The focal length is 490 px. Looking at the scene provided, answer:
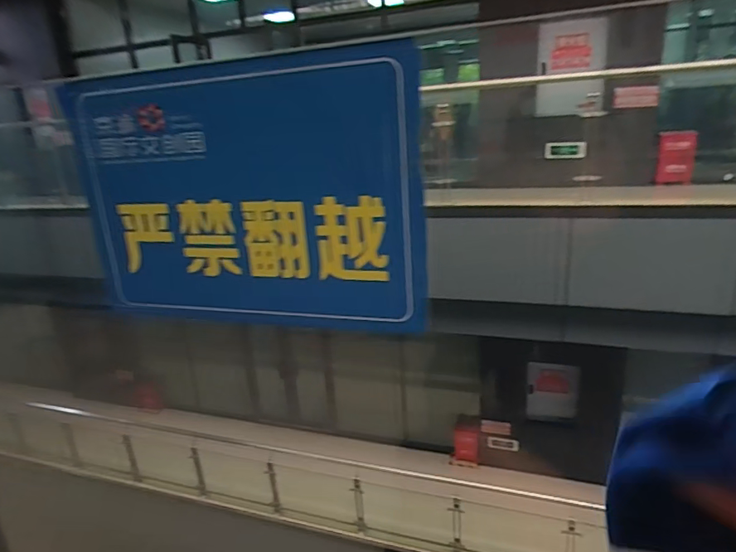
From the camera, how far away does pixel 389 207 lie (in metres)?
0.333

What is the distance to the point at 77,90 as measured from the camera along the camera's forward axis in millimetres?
390

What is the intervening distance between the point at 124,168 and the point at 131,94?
5.8 centimetres

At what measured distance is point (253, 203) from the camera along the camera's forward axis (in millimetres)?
367

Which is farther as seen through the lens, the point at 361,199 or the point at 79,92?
the point at 79,92

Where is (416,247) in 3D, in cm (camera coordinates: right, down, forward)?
(3.3, -2.0, 33.6)

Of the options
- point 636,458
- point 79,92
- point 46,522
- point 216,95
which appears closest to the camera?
point 636,458

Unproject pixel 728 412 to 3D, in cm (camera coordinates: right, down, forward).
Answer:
(20.0, 7.6, 27.1)

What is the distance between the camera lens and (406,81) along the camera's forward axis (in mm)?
308

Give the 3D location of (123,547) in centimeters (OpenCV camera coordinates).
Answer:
(-72.6, 80.8, 145.2)

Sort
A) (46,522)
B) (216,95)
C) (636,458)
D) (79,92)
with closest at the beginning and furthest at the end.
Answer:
1. (636,458)
2. (216,95)
3. (79,92)
4. (46,522)

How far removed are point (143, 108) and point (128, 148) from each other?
0.037 m

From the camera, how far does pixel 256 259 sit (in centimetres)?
38.3

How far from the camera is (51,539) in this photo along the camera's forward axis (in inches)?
46.02

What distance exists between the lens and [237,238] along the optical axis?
38.3 cm

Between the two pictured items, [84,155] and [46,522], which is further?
[46,522]

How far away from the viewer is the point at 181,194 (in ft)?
1.276

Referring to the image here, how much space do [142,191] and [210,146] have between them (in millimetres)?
80

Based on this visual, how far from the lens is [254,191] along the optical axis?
14.41 inches

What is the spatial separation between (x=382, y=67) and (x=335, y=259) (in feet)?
0.439

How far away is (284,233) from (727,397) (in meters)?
0.297

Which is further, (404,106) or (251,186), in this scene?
(251,186)

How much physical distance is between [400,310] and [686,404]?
182 millimetres
